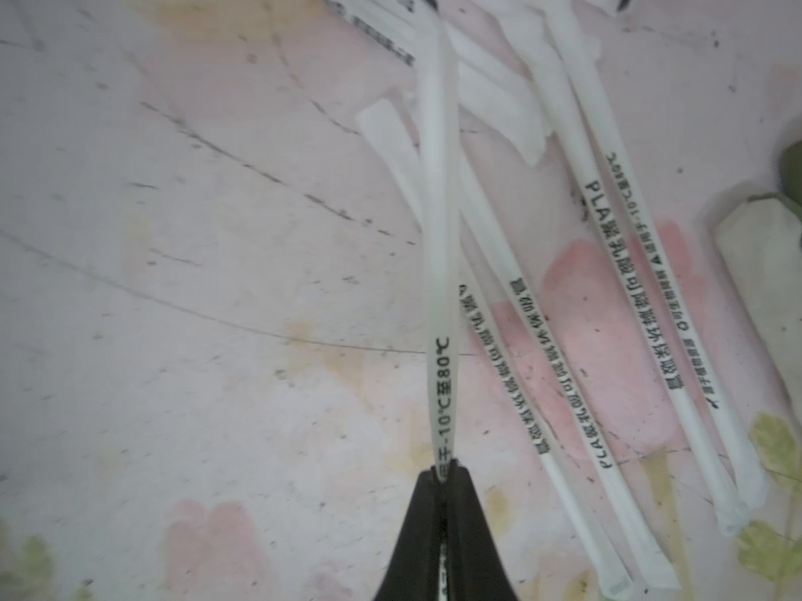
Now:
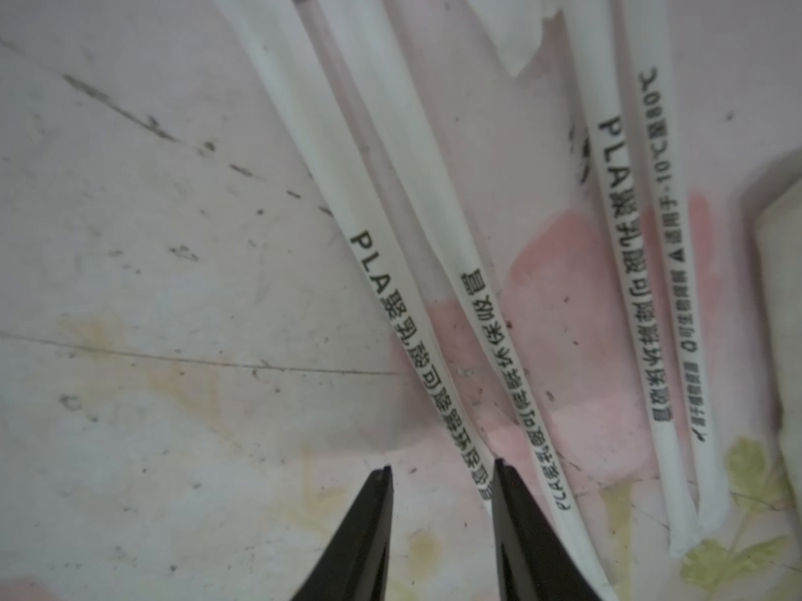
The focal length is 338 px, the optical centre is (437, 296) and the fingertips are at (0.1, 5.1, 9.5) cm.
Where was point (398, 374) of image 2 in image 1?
[473, 354]
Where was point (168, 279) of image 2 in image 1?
[341, 296]
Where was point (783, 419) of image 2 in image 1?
[787, 390]
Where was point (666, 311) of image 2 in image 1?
[659, 301]
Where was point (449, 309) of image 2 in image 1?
[505, 307]
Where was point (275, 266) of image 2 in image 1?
[399, 285]
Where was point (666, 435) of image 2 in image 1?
[682, 402]
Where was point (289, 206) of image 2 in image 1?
[408, 249]
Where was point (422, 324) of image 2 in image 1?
[488, 317]
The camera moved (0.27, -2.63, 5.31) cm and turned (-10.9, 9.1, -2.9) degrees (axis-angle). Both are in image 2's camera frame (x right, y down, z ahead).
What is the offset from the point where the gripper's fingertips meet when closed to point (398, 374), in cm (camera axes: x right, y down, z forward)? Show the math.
Match in image 1: (473, 354)
Lens distortion: small
With the camera's turn undone = (473, 354) rotated by (10.9, -9.1, 2.9) degrees = (418, 289)
Shift in y = 289 - 374 = -85 px
Pixels from centre = 289 - 296 = -7 px
Depth = (focal length * move down - pixels from centre * move ahead) / shift = (338 * (-2.63) - (-7) * 5.31) / (-85) = (-888.94 - (-37.17)) / (-85) = -851.77 / (-85) = 10.0 cm
Right of the camera ~ -1.2 cm
Down from the camera ~ 2.1 cm
Offset = (right, down, depth) - fingertips = (-1.2, 2.1, 10.0) - (0.1, 5.1, 9.5) = (-1.3, -3.0, 0.5) cm
Is that point where the fingertips would close? no
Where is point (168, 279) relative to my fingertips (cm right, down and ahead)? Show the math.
Match in image 1: (341, 296)
Lens distortion: small
With the camera's turn undone = (341, 296) rotated by (10.9, -9.1, 2.9) degrees = (279, 222)
Shift in x = 279 - 168 = 111 px
Pixels from centre = 279 - 437 = -158 px
Depth = (focal length * move right - pixels from centre * move ahead) / shift = (338 * 0.27 - (-158) * 5.31) / 111 = (91.26 - (-838.98)) / 111 = 930.24 / 111 = 8.4 cm
Right of the camera = (x - centre x) * depth / focal length = (168 - 437) * 8.4 / 338 = -6.7 cm
Down from the camera = (y - centre y) * depth / focal length = (279 - 296) * 8.4 / 338 = -0.4 cm
Offset = (right, down, depth) - fingertips = (-6.7, -0.4, 8.4) - (0.1, 5.1, 9.5) = (-6.8, -5.5, -1.1) cm
Is that point where the fingertips would close? no
